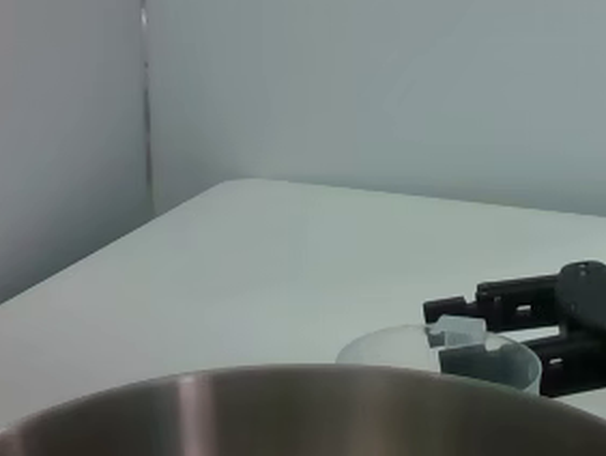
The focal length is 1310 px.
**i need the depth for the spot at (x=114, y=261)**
roughly 78.0 centimetres

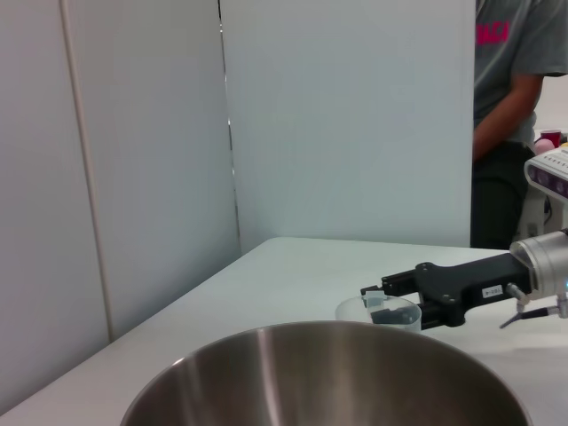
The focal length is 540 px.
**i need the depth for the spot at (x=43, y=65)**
roughly 50.4 centimetres

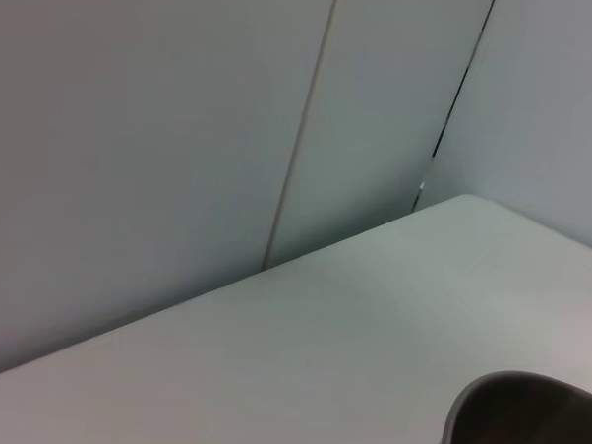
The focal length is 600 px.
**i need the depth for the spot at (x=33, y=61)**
roughly 27.8 centimetres

